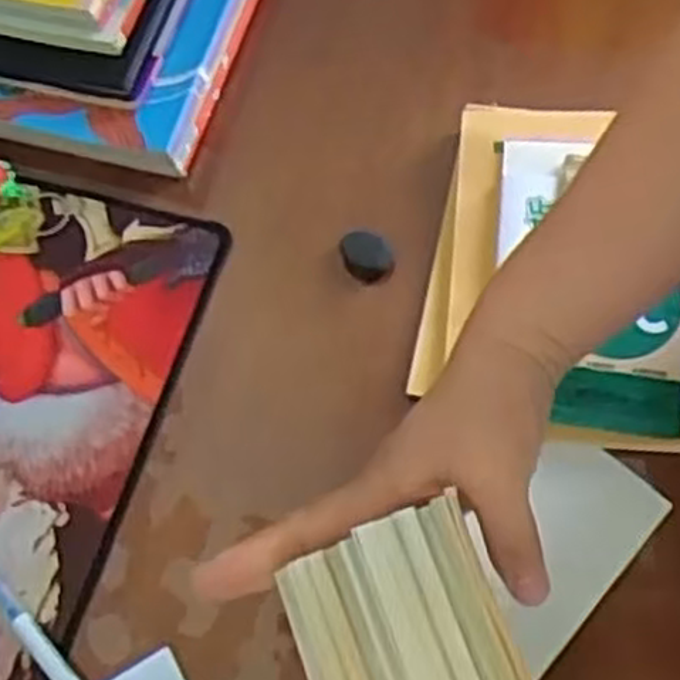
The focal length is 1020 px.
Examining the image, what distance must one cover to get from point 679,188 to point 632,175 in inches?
0.70

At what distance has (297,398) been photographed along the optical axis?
0.55 meters

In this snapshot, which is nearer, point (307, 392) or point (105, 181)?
point (307, 392)

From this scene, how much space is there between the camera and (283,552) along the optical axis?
38.3 cm

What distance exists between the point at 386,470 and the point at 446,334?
0.16 meters

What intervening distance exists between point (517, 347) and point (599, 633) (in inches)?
6.88

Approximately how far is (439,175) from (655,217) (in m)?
0.22

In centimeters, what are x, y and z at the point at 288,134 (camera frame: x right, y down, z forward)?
(-3.0, -12.4, 60.9)

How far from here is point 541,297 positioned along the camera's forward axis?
0.39 meters

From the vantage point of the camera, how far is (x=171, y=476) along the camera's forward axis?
538mm

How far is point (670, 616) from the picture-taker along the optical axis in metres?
0.48

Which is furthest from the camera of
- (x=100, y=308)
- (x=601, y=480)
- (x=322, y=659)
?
(x=100, y=308)

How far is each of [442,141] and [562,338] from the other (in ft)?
0.75

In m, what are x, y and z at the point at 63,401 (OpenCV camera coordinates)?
(-0.146, 0.032, 0.554)

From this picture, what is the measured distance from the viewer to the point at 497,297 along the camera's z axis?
400mm

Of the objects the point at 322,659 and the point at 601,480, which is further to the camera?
the point at 601,480

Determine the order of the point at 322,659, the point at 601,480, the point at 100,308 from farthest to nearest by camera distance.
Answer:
the point at 100,308 > the point at 601,480 > the point at 322,659

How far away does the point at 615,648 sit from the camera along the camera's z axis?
0.48 meters

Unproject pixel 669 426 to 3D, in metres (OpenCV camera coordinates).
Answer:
(0.161, 0.042, 0.488)

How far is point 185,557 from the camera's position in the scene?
1.702ft

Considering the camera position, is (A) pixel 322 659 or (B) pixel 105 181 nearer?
(A) pixel 322 659

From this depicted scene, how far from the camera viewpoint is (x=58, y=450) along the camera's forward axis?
54.5 cm

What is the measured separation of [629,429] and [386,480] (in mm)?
164
